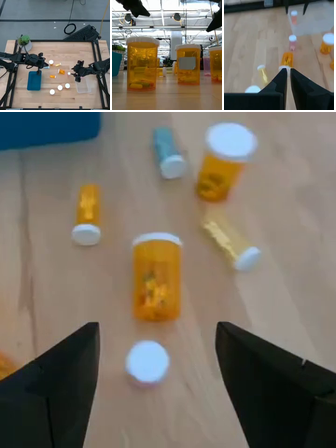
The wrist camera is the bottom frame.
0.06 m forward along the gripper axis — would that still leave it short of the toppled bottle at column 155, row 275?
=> Yes
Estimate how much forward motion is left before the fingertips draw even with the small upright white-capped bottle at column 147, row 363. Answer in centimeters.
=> 6.5 cm
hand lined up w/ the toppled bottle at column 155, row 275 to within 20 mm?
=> No
